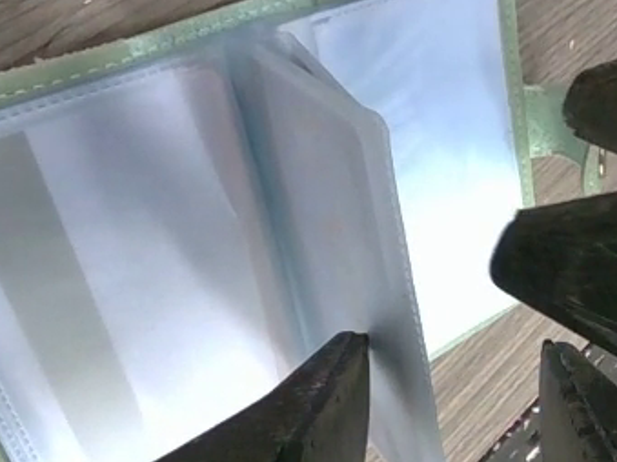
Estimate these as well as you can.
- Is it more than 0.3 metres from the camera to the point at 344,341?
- no
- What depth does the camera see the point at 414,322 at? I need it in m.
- about 0.135 metres
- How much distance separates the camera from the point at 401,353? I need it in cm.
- about 14.5 centimetres
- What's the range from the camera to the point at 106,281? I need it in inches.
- about 6.5 inches
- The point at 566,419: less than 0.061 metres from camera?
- no
